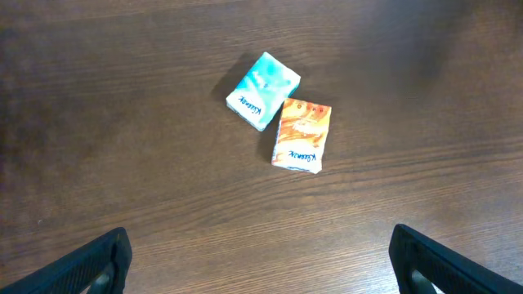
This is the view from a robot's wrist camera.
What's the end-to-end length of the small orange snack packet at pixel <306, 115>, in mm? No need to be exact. 76 millimetres
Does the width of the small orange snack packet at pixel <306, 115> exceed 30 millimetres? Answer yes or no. yes
